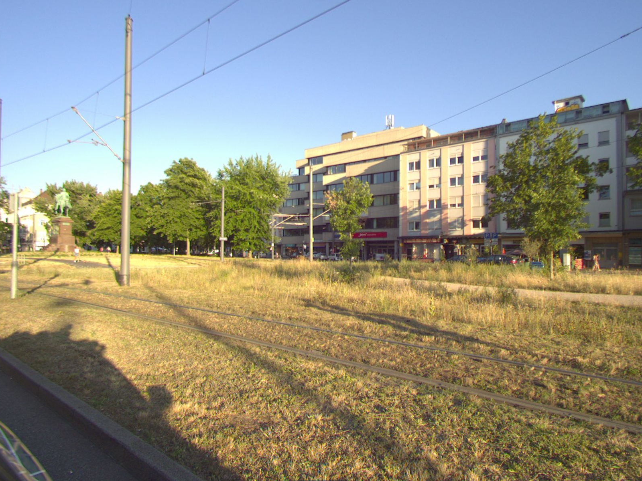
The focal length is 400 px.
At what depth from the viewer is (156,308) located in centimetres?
1089

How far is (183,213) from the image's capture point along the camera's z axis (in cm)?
6453

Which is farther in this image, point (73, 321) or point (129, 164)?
point (129, 164)

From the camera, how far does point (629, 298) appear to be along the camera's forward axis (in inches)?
477

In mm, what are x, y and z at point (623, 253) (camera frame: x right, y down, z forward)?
(32357, 1369, 42741)

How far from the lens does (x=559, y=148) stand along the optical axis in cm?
3499

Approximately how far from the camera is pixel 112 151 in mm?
16705

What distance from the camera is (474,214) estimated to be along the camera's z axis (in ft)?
176

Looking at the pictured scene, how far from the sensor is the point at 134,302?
1218 cm

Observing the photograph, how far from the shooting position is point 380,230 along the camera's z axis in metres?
69.9

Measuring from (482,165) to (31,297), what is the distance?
51.8 metres

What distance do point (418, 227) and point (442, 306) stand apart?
179ft

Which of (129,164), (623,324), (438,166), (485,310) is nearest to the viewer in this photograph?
(623,324)

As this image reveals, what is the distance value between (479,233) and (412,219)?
10.1 metres

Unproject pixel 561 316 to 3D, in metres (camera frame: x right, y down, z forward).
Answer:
(5.84, 1.81, 9.72)

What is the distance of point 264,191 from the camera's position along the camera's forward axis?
6236 cm

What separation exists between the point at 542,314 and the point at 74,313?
1067 cm

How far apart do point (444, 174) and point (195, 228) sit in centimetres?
4044

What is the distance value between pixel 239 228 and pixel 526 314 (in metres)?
55.1

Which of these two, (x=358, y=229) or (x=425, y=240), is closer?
(x=358, y=229)

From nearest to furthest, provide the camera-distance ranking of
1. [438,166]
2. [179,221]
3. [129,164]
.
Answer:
1. [129,164]
2. [438,166]
3. [179,221]

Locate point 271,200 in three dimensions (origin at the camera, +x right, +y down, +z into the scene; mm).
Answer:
(-7203, -5677, 58165)

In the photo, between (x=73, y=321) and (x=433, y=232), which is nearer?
(x=73, y=321)
